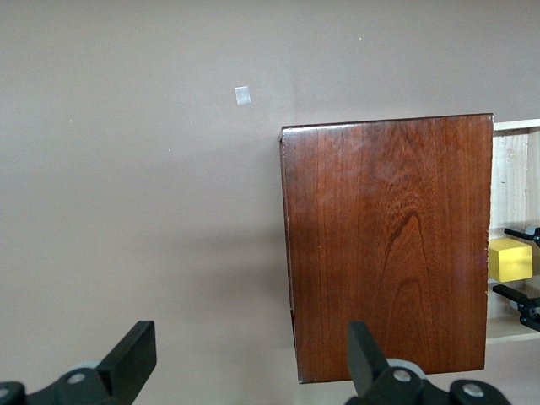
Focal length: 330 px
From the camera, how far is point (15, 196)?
It's roughly 24 in from the lens.
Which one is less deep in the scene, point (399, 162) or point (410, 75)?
I'd say point (399, 162).
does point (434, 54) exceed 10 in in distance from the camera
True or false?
true
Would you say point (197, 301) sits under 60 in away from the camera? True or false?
true
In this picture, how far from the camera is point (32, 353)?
About 26 in from the camera.
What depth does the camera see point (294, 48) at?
That's 23 in.
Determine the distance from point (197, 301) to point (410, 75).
I'd say 23 in.
